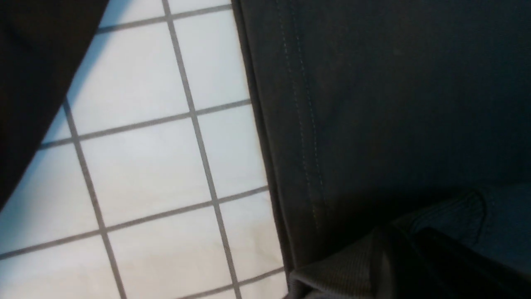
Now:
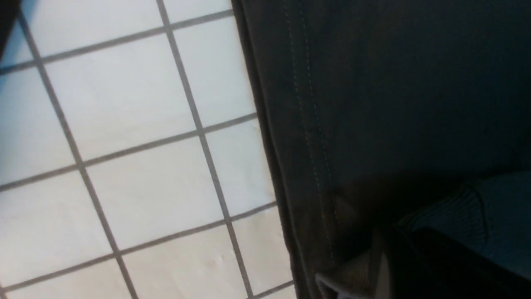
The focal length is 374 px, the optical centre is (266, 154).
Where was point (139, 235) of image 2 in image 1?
[151, 298]
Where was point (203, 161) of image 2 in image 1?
[216, 229]
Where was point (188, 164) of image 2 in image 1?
[201, 231]
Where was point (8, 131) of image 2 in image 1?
[40, 197]
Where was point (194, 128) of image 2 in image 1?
[209, 198]
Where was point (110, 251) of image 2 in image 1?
out of view
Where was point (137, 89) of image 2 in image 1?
[161, 163]
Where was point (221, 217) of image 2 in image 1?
[230, 282]
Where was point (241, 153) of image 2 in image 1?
[251, 222]
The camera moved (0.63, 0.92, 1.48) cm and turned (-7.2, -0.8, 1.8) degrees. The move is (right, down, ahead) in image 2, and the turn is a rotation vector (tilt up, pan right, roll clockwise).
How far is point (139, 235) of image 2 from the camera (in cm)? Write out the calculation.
Same point in image 1: (151, 298)
Lens distortion: small
Corrected for the turn = (151, 298) rotated by (7.2, 0.8, -1.8) degrees = (165, 249)
Parallax in x = 165 - 139 = 26 px
Pixels from centre = 165 - 266 = -101 px
Depth = (focal length × move right - pixels from centre × move ahead) / parallax = (374 × 0.63 - (-101) × 1.48) / 26 = (235.62 - (-149.48)) / 26 = 385.1 / 26 = 14.8 cm
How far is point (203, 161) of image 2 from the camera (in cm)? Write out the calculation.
Same point in image 1: (216, 229)
Lens distortion: small
Corrected for the turn = (216, 229) rotated by (7.2, 0.8, -1.8) degrees = (224, 182)
Parallax in x = 224 - 203 = 21 px
Pixels from centre = 224 - 266 = -42 px
Depth = (focal length × move right - pixels from centre × move ahead) / parallax = (374 × 0.63 - (-42) × 1.48) / 21 = (235.62 - (-62.16)) / 21 = 297.78 / 21 = 14.2 cm
